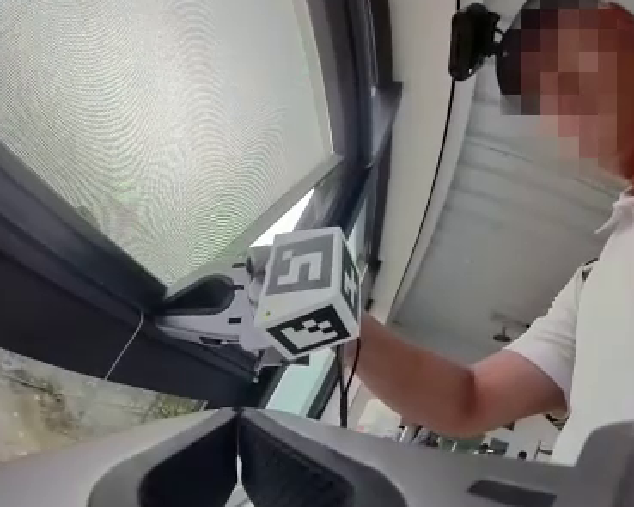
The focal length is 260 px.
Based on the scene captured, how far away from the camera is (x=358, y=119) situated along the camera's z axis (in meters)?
0.775

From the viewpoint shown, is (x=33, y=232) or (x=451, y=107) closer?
(x=33, y=232)

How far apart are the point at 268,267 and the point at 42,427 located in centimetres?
171.8

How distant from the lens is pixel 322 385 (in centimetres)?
201.8

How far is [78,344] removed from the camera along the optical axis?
0.152 m

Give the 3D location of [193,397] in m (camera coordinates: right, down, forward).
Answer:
(-0.187, 0.232, 0.342)

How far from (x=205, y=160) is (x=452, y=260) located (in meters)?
2.601

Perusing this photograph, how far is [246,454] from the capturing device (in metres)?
0.083

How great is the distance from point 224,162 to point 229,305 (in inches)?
18.32

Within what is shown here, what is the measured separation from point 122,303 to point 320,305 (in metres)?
0.175

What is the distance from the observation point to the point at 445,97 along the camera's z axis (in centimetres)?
126.7

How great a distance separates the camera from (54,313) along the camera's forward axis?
130 mm

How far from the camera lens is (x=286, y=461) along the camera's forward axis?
0.068 metres

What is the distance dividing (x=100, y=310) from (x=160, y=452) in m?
0.179

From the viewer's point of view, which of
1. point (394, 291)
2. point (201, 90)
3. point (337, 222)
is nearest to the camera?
point (201, 90)

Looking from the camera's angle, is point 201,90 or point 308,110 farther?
point 308,110

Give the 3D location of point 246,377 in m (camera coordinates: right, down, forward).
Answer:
(-0.142, 0.267, 0.506)

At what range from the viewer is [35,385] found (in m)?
0.836

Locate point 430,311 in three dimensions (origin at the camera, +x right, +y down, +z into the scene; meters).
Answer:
(1.531, 0.738, 3.480)

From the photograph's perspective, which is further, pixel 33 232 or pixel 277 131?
pixel 277 131

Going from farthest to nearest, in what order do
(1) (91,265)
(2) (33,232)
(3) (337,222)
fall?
(3) (337,222), (1) (91,265), (2) (33,232)

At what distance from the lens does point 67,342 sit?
0.468 ft

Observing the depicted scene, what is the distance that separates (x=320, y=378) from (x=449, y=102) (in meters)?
2.046
